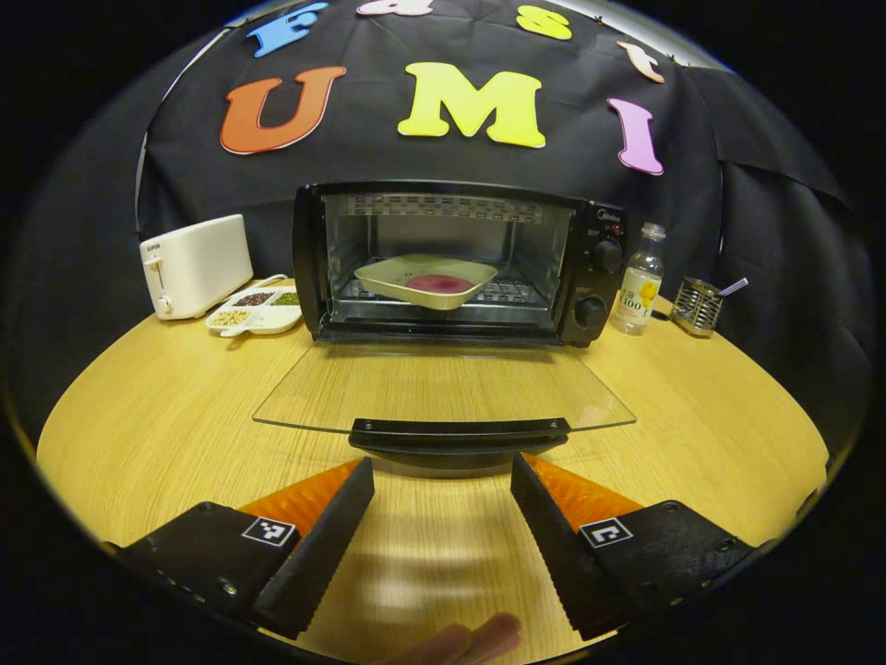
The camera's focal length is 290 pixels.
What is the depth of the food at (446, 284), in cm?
35.1
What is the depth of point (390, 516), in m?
0.16
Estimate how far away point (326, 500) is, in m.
0.10
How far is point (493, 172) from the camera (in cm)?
55.4
